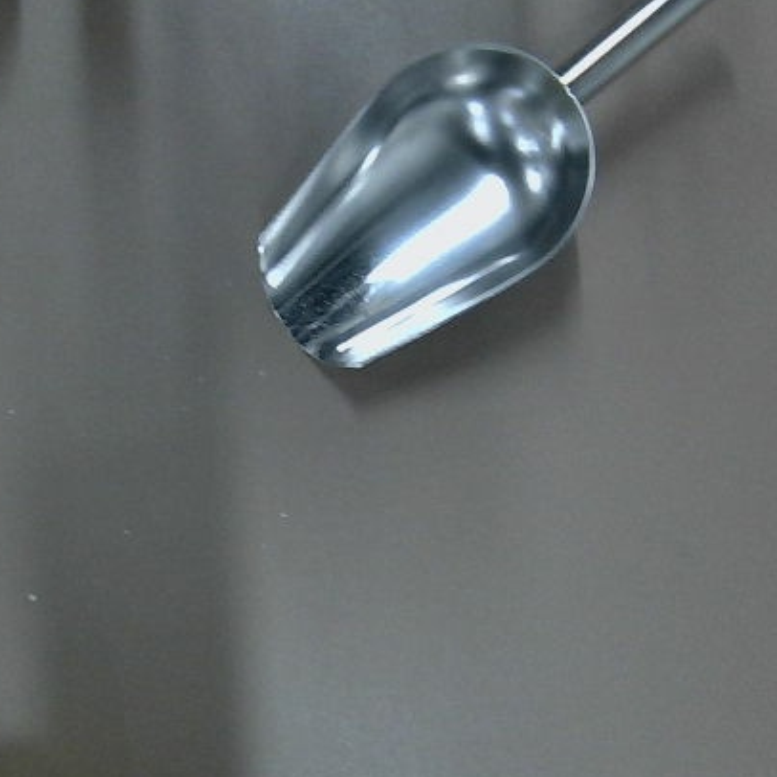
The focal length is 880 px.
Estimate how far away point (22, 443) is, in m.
0.402
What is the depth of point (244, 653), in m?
0.390
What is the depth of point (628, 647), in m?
0.380
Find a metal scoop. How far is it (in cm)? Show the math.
Pixel: (454, 182)
Edges: (430, 58), (583, 211)
Apparent size = √((583 - 430)² + (211 - 58)²) = 216 px
Actual size ≈ 8.7 cm
Depth = focal length × actual size / apparent size = 880 × 8.7 / 216 = 35.4 cm
